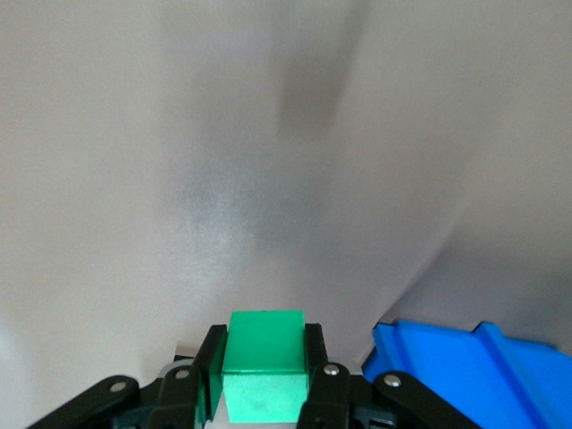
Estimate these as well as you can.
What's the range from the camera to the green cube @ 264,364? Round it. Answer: 0.14 meters
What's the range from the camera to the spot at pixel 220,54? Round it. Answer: 0.22 meters
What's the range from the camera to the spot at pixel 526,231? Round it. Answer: 0.32 meters
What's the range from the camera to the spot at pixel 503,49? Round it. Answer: 0.23 meters
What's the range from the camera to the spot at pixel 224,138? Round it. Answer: 0.25 meters
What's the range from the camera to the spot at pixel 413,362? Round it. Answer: 0.34 meters
